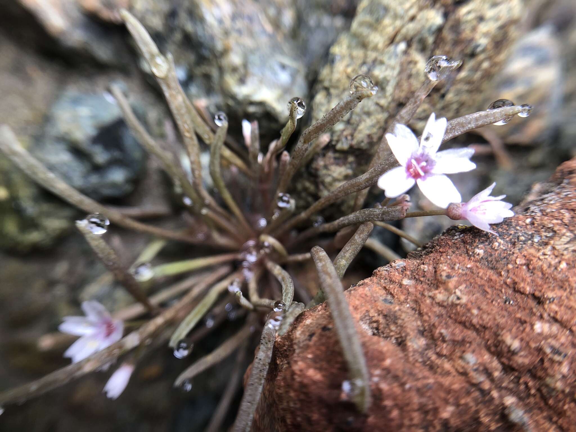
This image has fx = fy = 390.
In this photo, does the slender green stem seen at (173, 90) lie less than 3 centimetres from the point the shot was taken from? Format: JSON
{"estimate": false}
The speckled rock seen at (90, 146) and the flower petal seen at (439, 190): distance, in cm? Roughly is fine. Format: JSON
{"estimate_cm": 5}
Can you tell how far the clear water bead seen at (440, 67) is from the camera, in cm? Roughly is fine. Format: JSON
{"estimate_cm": 4}
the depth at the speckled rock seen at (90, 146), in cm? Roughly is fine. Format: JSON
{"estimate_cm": 6}
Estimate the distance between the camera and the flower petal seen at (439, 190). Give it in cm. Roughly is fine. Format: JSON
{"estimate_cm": 4}
